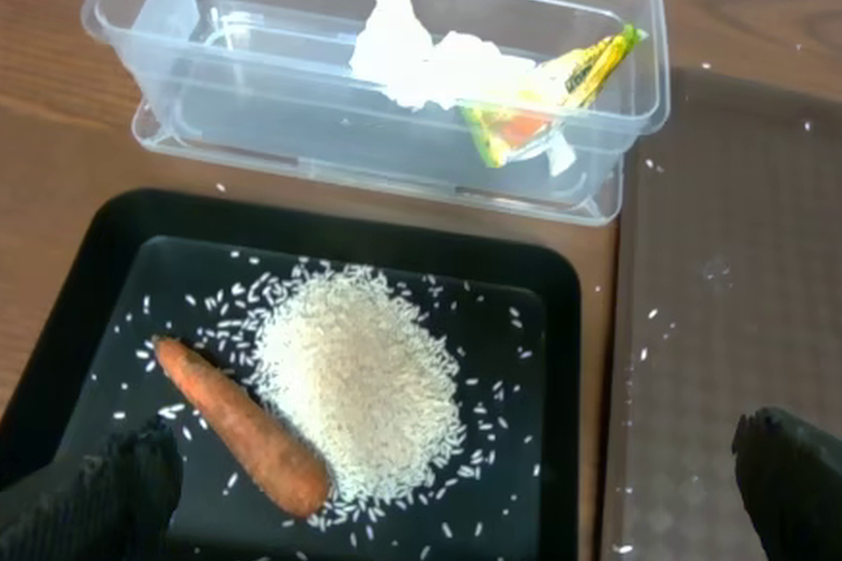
By my estimate, the orange carrot stick is 31 cm from the camera.
From the fingertips, the nearer of the white tissue and the black tray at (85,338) is the black tray.
Measured along the approach axis, the fingertips are short of the yellow-green wrapper by 35 cm.
The TCP must translate sideways to align with the yellow-green wrapper, by 8 cm to the right.
